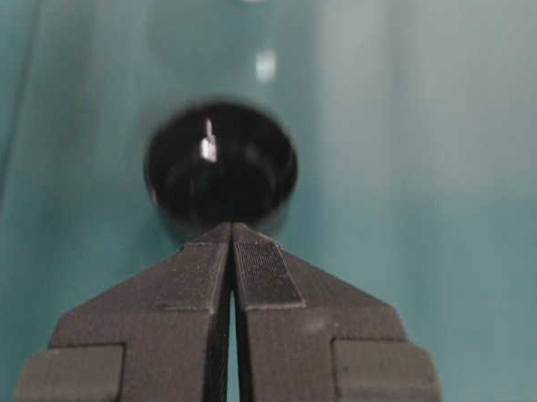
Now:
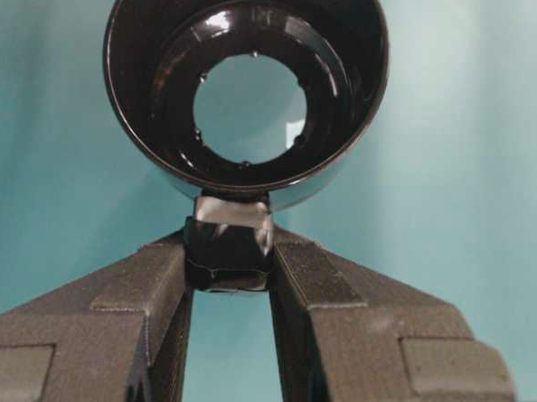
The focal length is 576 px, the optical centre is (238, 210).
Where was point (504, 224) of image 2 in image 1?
[407, 105]
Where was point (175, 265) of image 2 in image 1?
on the gripper
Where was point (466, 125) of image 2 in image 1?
[381, 44]
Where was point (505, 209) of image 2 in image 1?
[408, 95]
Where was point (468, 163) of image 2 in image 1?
[383, 67]
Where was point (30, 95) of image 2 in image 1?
[85, 27]
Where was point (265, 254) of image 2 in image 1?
moved
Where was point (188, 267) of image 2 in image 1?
on the gripper
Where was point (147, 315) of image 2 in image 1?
on the gripper
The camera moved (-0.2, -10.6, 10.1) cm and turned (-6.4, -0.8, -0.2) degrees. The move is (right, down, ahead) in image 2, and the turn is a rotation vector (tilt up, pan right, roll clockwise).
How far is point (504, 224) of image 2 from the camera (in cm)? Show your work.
Same point in image 1: (407, 105)
Lens distortion: small
Without the rotation = (407, 105) rotated by (6.4, 0.8, 0.2) degrees = (421, 37)
Parallax in y = 37 - 224 = -187 px
Pixels from centre = 37 - 210 = -173 px
Depth = (focal length * move down - pixels from centre * move ahead) / parallax = (576 * (-10.6) - (-173) * 10.1) / (-187) = (-6105.6 - (-1747.3)) / (-187) = -4358.3 / (-187) = 23.3 cm
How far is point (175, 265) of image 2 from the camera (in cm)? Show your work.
Same point in image 1: it moves with the camera, so can't triangulate
Depth by eye ~ 11.8 cm
